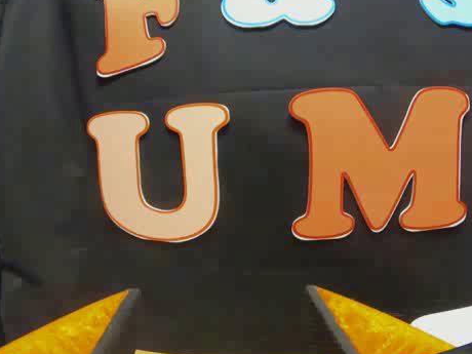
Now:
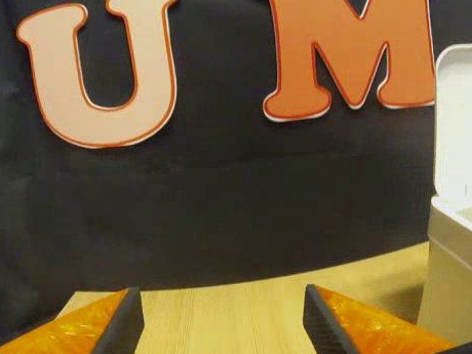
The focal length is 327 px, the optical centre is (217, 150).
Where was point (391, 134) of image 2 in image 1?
[410, 253]
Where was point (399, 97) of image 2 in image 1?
[420, 222]
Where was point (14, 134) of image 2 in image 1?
[76, 211]
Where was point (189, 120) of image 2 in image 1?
[227, 229]
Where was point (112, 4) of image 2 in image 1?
[170, 120]
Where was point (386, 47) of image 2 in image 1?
[412, 176]
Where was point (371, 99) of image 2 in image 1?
[393, 223]
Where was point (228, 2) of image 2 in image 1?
[271, 129]
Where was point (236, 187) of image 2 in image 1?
[259, 287]
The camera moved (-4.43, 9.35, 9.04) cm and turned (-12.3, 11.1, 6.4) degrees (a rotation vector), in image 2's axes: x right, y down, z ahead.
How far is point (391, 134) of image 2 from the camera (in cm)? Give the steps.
Match in image 1: (410, 253)
Lens distortion: too large to triangulate
Depth by eye ≈ 52.3 cm
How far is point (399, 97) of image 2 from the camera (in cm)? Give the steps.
Match in image 1: (420, 222)
Lens distortion: too large to triangulate
Depth by eye ≈ 50.1 cm
